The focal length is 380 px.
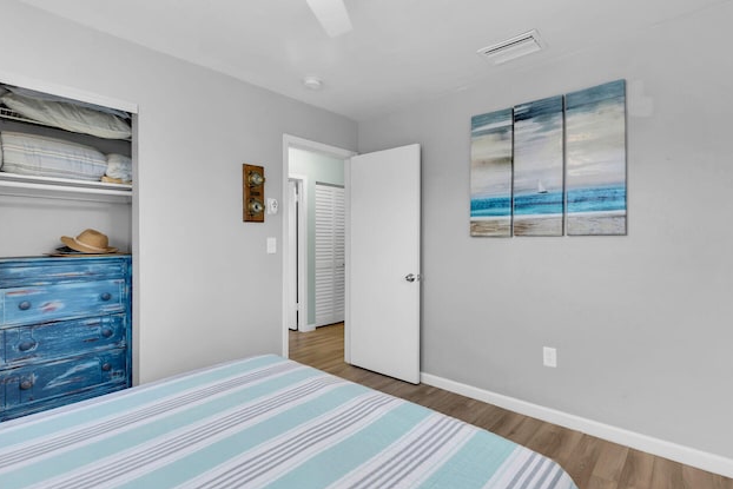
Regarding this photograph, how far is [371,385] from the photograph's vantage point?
324 centimetres

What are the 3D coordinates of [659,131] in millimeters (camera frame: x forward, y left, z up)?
(2168, -1668, 645)

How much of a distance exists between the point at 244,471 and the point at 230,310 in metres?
1.83

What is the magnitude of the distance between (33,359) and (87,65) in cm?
164

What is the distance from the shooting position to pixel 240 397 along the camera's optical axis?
153 centimetres

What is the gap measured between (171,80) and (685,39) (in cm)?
304

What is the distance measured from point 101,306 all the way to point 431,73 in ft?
8.67

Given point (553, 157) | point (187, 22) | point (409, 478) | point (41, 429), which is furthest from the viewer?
point (553, 157)

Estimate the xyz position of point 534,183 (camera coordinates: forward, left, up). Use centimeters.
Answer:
(261, -115, 42)

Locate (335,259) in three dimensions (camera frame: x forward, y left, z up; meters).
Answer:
(5.40, 0.45, -0.22)

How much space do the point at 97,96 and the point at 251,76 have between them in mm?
1005

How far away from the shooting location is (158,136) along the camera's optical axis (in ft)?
7.80

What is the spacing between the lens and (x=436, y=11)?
200 cm

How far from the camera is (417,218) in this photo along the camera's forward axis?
319 cm

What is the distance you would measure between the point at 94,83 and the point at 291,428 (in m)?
2.19

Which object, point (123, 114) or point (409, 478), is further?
point (123, 114)

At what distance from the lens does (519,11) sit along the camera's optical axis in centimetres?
200

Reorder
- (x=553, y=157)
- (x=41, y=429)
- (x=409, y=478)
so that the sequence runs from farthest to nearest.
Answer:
1. (x=553, y=157)
2. (x=41, y=429)
3. (x=409, y=478)

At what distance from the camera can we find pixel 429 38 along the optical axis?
2261 mm

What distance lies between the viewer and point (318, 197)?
16.9 ft

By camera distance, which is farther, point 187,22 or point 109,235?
point 109,235

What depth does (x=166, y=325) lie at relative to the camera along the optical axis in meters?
2.42

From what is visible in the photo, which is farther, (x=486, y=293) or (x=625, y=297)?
(x=486, y=293)
